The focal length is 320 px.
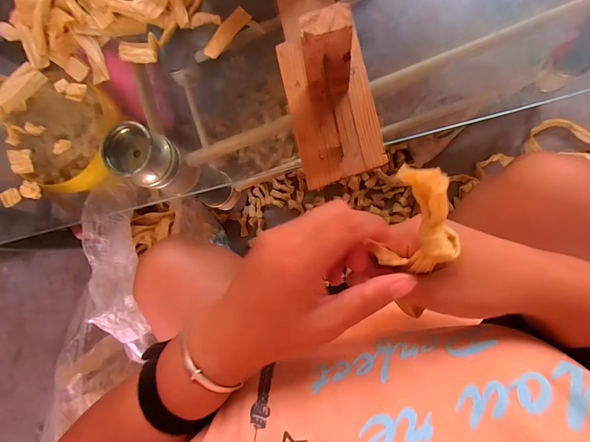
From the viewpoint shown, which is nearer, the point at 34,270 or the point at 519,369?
the point at 519,369

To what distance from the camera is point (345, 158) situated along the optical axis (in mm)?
333

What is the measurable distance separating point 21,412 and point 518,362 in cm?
122.7

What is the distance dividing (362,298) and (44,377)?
1.128 metres

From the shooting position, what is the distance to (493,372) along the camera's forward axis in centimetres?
20.5

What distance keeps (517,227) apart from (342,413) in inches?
10.51

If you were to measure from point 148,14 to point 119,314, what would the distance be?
45.5 centimetres

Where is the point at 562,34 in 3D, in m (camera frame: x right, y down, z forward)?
(0.449, -0.312, 0.545)

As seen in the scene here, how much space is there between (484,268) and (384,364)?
9.9cm

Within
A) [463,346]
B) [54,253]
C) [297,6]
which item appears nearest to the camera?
[463,346]

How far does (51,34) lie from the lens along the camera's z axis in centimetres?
41.2

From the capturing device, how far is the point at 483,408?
192mm

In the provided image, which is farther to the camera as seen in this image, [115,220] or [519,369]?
[115,220]

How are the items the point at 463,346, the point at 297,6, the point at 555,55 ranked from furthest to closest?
the point at 555,55, the point at 297,6, the point at 463,346

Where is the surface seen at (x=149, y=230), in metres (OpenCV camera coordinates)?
(-0.341, 0.023, 0.733)

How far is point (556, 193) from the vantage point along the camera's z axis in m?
0.321

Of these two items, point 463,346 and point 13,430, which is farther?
point 13,430

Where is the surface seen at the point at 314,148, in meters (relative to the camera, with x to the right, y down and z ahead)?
(0.020, -0.077, 0.338)

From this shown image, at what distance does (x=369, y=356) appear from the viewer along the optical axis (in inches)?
9.59

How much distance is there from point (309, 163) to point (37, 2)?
0.422 metres

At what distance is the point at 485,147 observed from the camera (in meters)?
0.783

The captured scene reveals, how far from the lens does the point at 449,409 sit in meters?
0.197

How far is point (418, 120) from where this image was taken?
28.53 inches
